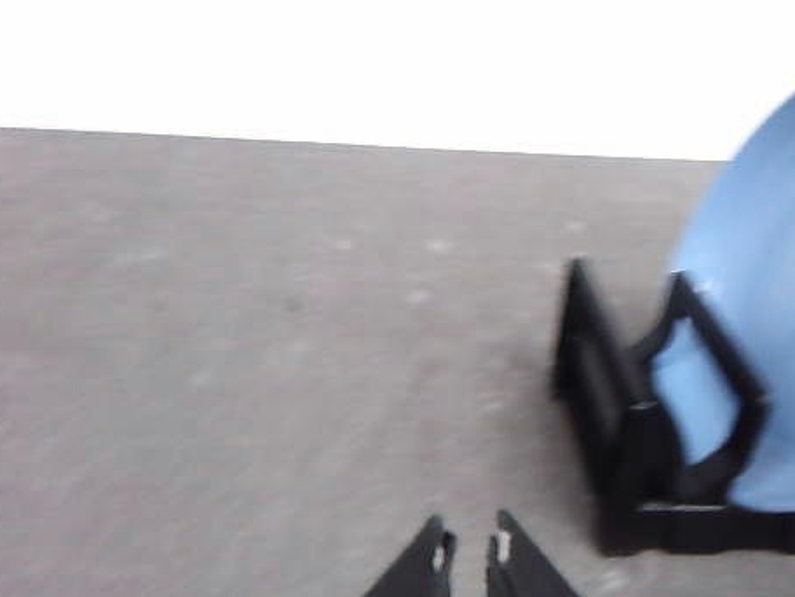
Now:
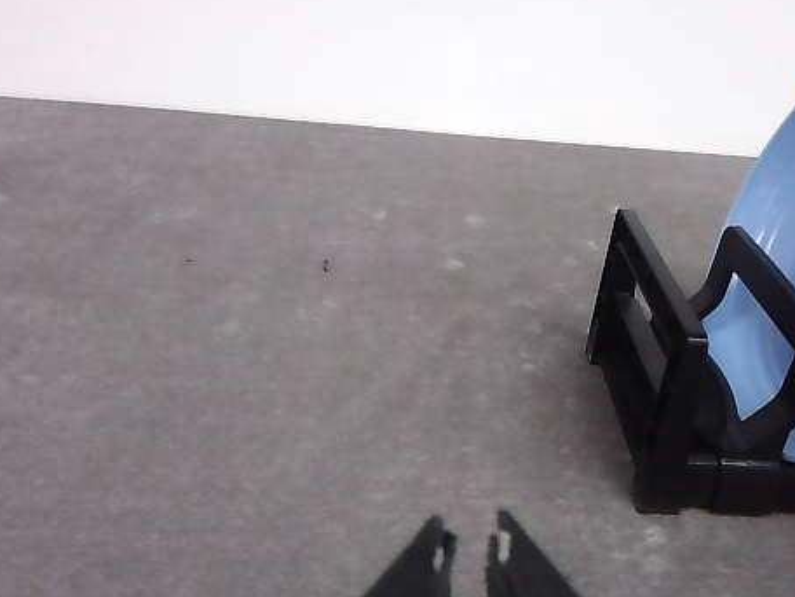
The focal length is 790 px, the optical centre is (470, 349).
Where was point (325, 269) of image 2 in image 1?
[293, 309]
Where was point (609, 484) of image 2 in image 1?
[571, 528]
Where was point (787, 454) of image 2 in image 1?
[734, 499]
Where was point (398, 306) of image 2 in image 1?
[366, 346]
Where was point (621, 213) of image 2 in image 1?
[576, 262]
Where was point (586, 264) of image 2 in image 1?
[547, 290]
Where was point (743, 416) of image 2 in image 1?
[693, 459]
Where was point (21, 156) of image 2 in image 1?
out of view
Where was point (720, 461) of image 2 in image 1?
[672, 507]
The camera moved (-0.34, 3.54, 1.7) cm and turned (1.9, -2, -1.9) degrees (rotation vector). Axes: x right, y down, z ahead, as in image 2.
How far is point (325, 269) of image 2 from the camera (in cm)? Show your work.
In image 1: (293, 309)
Lens distortion: small
Corrected for the turn = (293, 309) rotated by (-1.9, 2, 1.9) degrees = (323, 330)
Parallax in y = 330 − 269 = 61 px
Pixels from centre = 330 − 349 = -19 px
Depth = (focal length × move down − pixels from centre × move ahead) / parallax = (790 × 3.54 − (-19) × 1.7) / 61 = (2796.6 − (-32.3)) / 61 = 2828.9 / 61 = 46.4 cm
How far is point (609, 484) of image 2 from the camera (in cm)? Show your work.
In image 1: (571, 528)
Lens distortion: small
Corrected for the turn = (571, 528) rotated by (-1.9, 2, 1.9) degrees = (594, 560)
Parallax in y = 560 − 484 = 76 px
Pixels from centre = 560 − 349 = 211 px
Depth = (focal length × move down − pixels from centre × move ahead) / parallax = (790 × 3.54 − 211 × 1.7) / 76 = (2796.6 − 358.7) / 76 = 2437.9 / 76 = 32.1 cm
